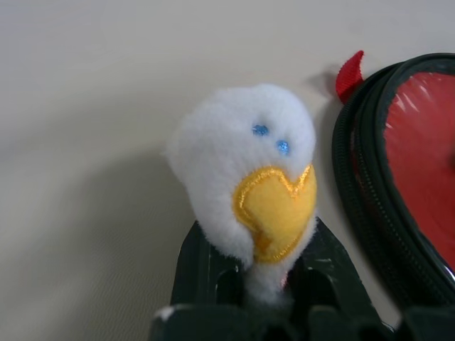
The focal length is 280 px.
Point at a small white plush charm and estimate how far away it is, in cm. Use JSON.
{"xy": [240, 153], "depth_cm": 6.3}
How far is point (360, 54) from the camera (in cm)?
15.5
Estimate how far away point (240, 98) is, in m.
0.076
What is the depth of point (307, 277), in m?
0.061
